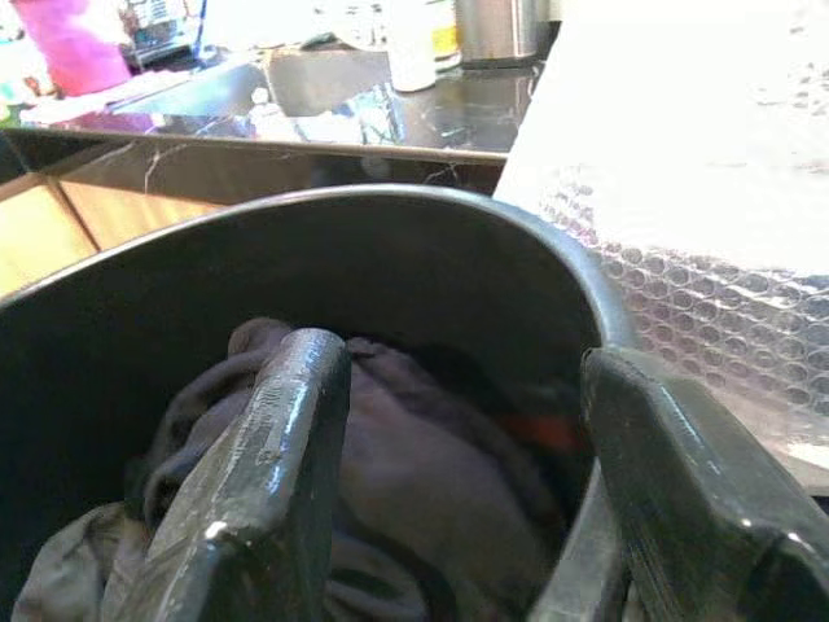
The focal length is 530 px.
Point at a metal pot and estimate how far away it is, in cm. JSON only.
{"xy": [499, 26], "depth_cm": 68.7}
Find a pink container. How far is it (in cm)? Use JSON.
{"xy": [73, 39], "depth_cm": 107.7}
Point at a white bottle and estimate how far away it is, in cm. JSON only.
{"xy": [412, 39], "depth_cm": 67.1}
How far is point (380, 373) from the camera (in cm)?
21.8
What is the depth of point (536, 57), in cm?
70.5
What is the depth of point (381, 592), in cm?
16.1
